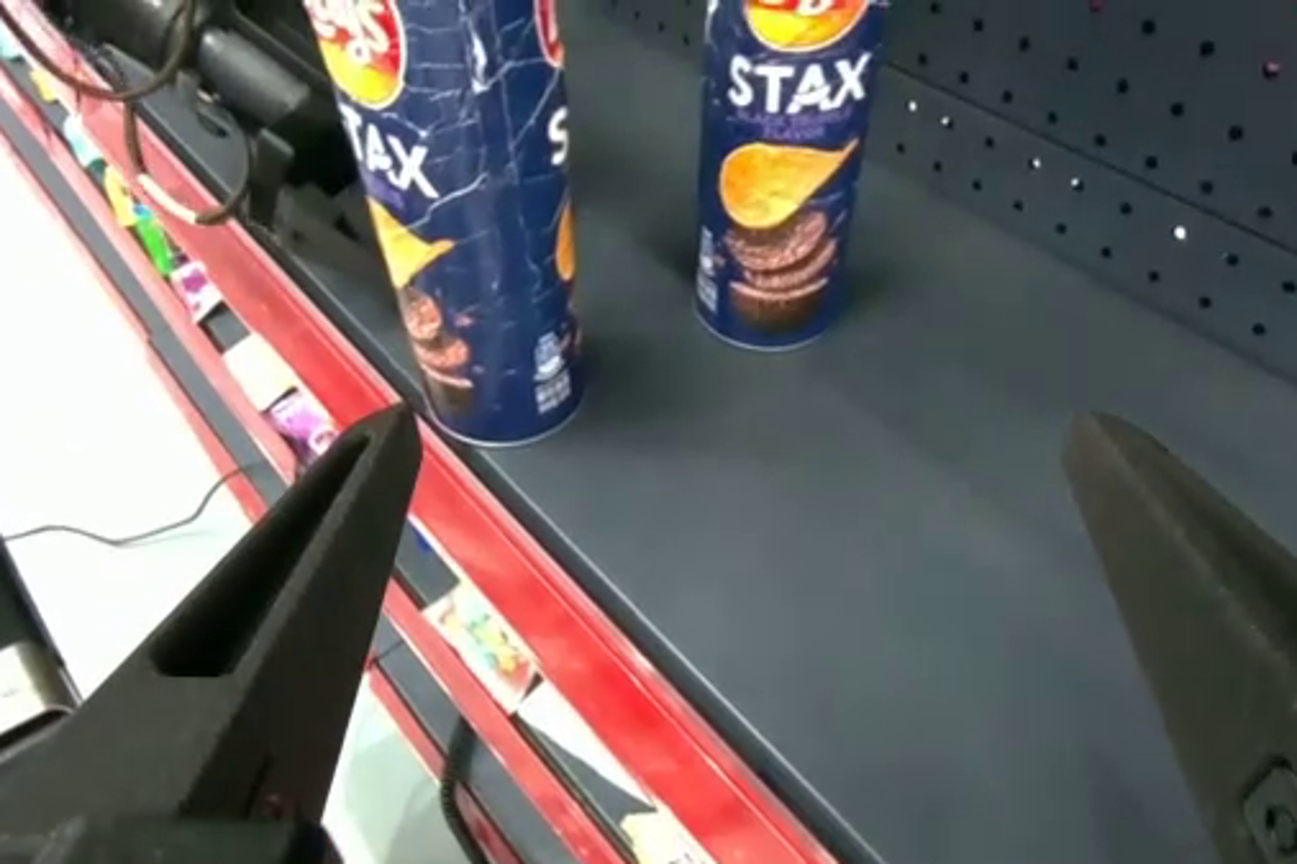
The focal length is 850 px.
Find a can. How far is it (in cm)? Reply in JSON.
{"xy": [793, 49], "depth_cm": 25.6}
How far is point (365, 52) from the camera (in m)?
0.205
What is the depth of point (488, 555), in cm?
31.8
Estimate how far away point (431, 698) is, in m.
1.126
